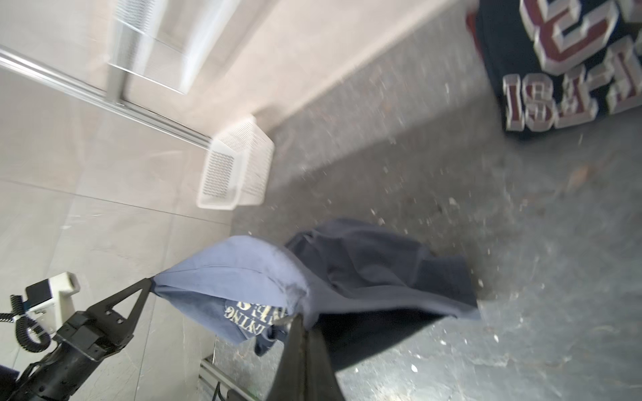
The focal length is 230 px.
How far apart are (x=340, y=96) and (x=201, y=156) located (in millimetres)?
607

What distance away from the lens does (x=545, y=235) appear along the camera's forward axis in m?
0.254

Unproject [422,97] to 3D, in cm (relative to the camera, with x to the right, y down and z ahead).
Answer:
(20.3, -17.2, 40.0)

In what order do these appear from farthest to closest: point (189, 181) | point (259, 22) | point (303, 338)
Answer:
1. point (189, 181)
2. point (259, 22)
3. point (303, 338)

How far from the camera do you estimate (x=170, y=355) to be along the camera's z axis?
70.3 centimetres

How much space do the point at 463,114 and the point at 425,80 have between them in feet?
0.333

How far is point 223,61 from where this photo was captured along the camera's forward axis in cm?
57.0

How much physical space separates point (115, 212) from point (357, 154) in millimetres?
719

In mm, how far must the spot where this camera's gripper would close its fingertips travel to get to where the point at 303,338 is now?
17

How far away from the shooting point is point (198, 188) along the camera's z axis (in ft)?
2.820

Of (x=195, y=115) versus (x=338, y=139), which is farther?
(x=195, y=115)

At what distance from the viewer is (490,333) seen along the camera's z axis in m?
0.268

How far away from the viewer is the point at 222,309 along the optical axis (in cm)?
27.9

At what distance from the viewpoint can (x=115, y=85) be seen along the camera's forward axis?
0.639 metres

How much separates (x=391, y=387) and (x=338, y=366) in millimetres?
202

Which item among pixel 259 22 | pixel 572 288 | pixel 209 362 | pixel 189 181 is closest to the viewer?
pixel 572 288

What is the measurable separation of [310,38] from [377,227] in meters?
0.415

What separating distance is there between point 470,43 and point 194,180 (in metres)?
0.867

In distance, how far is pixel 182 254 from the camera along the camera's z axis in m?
0.781

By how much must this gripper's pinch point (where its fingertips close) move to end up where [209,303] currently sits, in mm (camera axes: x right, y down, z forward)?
(-128, 77, 201)

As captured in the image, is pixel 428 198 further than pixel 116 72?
No

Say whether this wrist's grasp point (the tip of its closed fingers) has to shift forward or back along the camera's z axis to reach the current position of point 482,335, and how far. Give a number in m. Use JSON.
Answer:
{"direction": "forward", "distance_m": 0.178}

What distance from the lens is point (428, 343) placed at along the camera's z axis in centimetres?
30.9

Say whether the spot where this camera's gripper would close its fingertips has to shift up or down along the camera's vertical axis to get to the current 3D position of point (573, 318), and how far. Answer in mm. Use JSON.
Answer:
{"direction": "down", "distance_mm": 61}

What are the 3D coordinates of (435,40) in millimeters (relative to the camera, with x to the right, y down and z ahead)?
(231, -272, 409)

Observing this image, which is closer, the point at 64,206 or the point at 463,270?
the point at 463,270

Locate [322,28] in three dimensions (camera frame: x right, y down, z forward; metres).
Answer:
(0.031, -0.345, 0.481)
